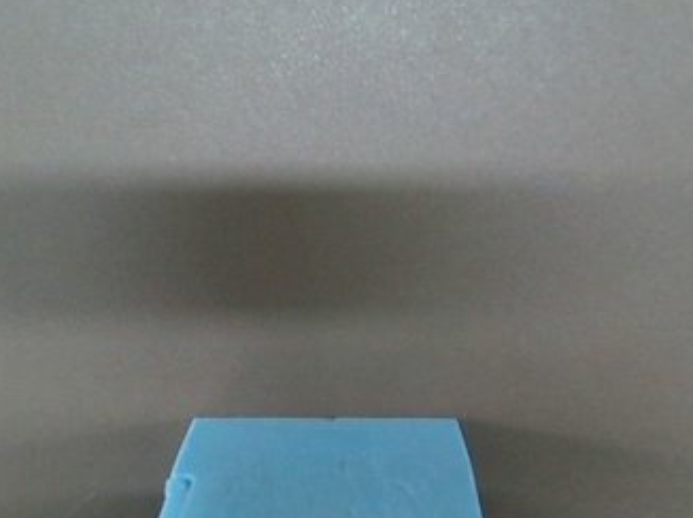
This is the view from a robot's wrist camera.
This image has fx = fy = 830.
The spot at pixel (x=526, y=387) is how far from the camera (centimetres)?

17.9 centimetres.

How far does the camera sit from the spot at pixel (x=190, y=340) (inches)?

6.9 inches.

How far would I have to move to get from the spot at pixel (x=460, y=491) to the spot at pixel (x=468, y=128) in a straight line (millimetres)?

72 millimetres.

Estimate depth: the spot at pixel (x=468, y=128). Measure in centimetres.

16.8 centimetres.

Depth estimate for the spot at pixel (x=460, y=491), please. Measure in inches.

5.9 inches.

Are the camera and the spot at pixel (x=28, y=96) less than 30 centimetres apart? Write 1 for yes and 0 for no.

1

